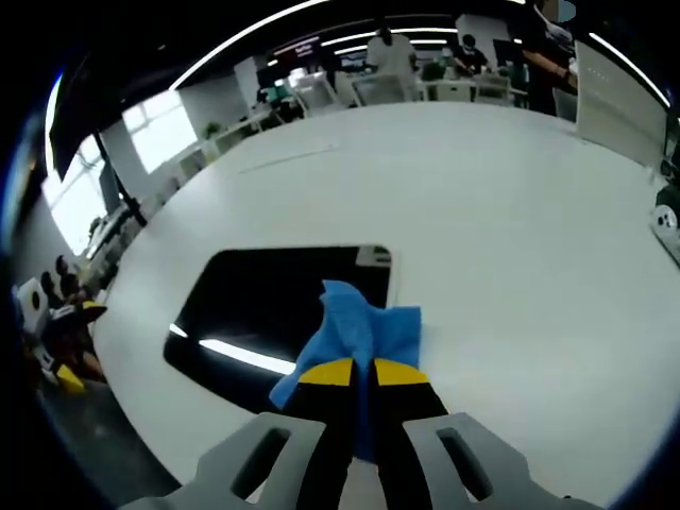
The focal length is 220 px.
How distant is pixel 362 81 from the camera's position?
123.5 centimetres

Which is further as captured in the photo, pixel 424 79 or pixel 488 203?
pixel 424 79

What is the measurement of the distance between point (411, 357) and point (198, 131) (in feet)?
18.982

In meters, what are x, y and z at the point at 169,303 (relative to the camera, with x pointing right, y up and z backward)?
(-0.247, -0.058, -0.224)

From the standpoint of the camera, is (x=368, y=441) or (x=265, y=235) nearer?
(x=368, y=441)

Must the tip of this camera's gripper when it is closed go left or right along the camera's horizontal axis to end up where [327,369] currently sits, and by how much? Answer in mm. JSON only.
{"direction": "left", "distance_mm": 23}

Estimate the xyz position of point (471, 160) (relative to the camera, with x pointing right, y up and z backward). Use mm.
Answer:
(187, 157, -294)

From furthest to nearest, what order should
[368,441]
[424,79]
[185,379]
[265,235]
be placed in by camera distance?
[424,79]
[265,235]
[185,379]
[368,441]

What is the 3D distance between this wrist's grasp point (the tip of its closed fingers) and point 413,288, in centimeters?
6.4

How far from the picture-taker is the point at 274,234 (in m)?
0.261

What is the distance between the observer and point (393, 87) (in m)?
1.203

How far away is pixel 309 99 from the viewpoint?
5.401 ft

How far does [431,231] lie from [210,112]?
237.42 inches

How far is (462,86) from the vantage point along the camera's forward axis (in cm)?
173.7

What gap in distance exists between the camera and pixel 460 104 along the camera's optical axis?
651mm

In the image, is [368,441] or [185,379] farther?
[185,379]

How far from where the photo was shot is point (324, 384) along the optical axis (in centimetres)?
8.3

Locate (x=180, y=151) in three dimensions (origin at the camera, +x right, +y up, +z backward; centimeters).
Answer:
(-373.5, 236.1, -334.3)

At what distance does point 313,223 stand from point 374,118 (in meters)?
0.544

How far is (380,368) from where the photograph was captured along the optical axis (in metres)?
0.096

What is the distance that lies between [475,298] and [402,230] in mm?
99

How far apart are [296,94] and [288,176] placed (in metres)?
1.914

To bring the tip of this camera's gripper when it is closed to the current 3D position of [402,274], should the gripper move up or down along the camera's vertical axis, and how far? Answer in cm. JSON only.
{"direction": "up", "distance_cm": 4.4}

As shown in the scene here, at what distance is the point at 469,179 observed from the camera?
25.9cm

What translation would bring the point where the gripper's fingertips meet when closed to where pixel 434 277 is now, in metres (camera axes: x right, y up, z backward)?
(0.053, 0.041, -0.043)

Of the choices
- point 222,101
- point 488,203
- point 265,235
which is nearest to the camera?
point 488,203

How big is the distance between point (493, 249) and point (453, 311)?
78 mm
